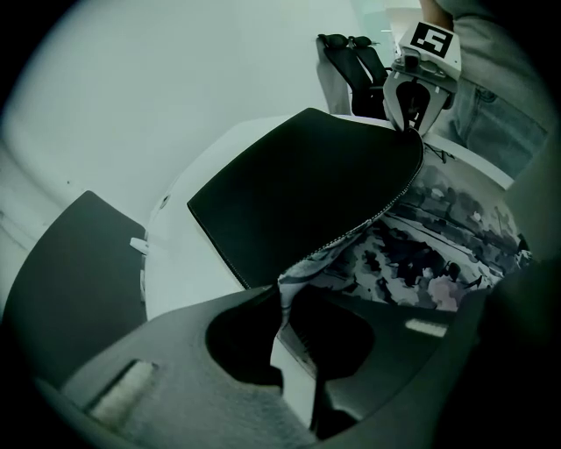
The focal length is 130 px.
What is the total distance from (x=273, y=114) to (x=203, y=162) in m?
0.586

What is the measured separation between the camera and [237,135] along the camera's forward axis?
43.1 cm

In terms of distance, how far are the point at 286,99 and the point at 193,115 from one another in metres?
0.604

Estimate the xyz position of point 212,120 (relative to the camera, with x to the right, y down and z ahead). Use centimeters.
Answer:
(-33.5, -49.2, 50.3)

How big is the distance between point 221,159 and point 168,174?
36.0cm

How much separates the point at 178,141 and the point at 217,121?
213 mm

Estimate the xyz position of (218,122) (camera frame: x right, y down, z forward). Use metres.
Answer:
(-0.312, -0.494, 0.526)

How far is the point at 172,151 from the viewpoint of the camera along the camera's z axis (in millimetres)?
450

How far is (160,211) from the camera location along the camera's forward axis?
370 mm

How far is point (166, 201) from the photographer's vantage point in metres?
0.392

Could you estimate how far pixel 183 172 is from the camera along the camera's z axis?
0.484 meters

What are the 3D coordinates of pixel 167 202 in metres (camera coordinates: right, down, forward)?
(-0.406, -0.071, 0.383)

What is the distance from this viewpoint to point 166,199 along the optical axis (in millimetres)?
402

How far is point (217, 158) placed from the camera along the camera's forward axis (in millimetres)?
378

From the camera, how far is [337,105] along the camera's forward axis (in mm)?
1039

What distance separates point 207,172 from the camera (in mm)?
351
